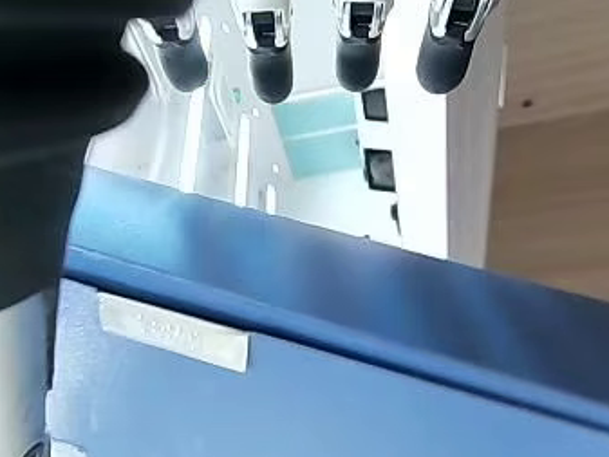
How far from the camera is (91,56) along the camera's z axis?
0.194 ft

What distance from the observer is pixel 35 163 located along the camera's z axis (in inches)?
2.40

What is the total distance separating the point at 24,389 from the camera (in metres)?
0.086

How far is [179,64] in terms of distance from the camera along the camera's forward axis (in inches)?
6.81

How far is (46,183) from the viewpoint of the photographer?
0.214 ft

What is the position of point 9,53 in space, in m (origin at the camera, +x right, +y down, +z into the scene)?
(-0.028, -0.017, 0.051)

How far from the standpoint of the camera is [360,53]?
0.617ft

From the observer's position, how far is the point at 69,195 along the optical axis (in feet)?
0.243

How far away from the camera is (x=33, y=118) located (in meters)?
0.056

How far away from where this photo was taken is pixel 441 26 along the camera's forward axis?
161mm
